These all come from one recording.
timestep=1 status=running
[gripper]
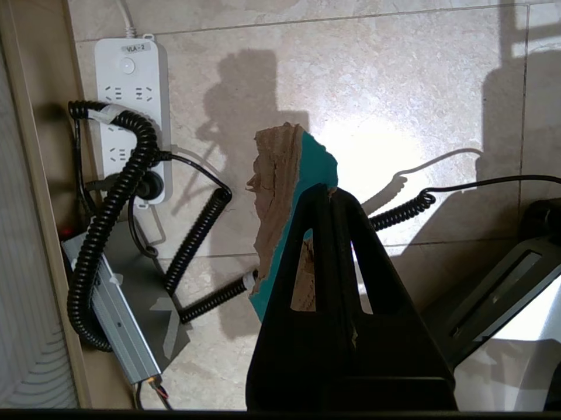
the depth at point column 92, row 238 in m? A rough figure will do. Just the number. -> 0.47
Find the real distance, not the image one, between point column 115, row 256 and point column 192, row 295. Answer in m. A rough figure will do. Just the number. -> 0.15
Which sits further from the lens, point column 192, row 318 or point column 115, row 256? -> point column 192, row 318
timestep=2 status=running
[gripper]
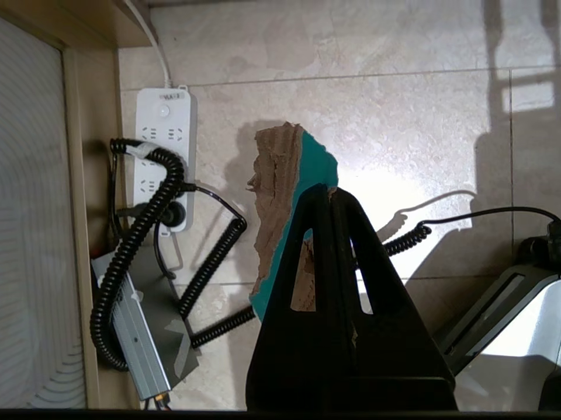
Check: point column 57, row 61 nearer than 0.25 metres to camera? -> nope
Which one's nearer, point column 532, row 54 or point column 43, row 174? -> point column 43, row 174
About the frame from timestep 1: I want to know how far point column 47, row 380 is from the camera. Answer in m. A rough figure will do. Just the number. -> 0.50
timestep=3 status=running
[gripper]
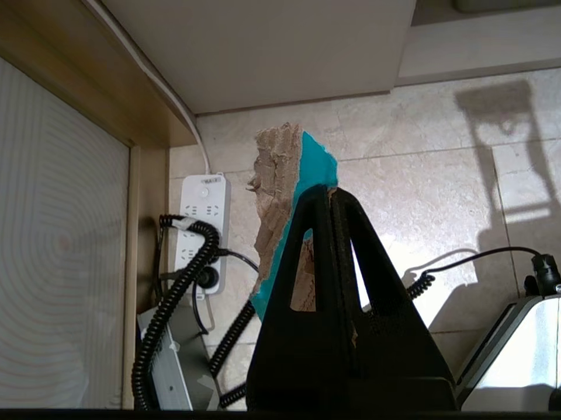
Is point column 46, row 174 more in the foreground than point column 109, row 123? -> yep
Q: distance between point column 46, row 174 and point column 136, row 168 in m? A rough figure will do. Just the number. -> 0.21
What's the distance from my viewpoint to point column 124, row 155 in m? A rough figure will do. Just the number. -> 0.68
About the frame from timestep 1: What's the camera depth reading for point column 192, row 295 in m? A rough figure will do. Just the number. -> 0.63
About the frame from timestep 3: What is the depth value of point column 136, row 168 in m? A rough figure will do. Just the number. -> 0.70
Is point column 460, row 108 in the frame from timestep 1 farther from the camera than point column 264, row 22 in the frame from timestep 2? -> nope
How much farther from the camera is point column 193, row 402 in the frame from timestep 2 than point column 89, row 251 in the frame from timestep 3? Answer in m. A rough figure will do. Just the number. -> 0.10
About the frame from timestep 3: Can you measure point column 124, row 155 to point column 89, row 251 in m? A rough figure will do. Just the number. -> 0.20
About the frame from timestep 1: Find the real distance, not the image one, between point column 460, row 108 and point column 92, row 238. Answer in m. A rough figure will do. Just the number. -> 0.52
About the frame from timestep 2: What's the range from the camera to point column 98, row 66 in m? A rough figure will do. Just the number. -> 0.60
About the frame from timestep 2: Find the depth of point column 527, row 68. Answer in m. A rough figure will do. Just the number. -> 0.59
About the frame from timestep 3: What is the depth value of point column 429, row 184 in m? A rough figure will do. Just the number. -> 0.71
